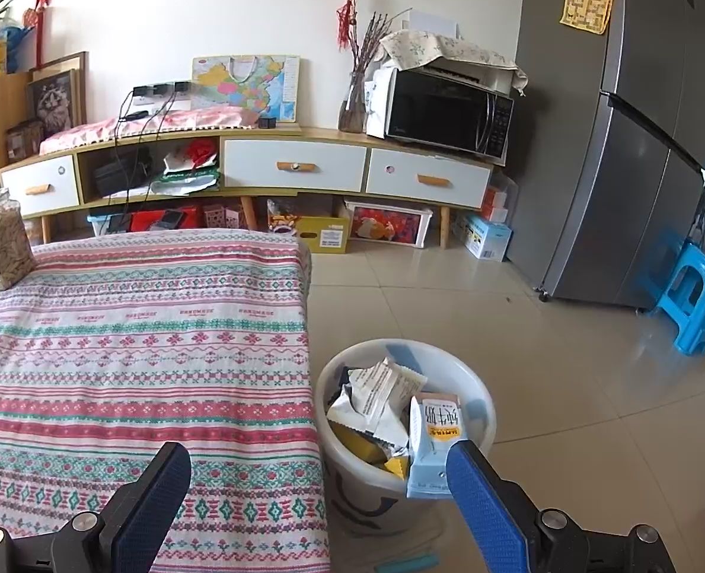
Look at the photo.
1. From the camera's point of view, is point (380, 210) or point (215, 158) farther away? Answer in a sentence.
Between point (380, 210) and point (215, 158), the one that lies farther from the camera is point (380, 210).
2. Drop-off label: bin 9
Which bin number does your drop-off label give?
The label gives bin 9.
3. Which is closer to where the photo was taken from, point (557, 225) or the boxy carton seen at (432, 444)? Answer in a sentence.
In this photo, of point (557, 225) and the boxy carton seen at (432, 444), the one closer to the camera is the boxy carton seen at (432, 444).
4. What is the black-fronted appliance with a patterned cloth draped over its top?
It is a microwave oven.
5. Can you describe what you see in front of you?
I see a room with a cloth-covered table, a full trash bin on a tiled floor, a long low cabinet against the wall and a large grey fridge.
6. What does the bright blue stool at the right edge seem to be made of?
Molded plastic
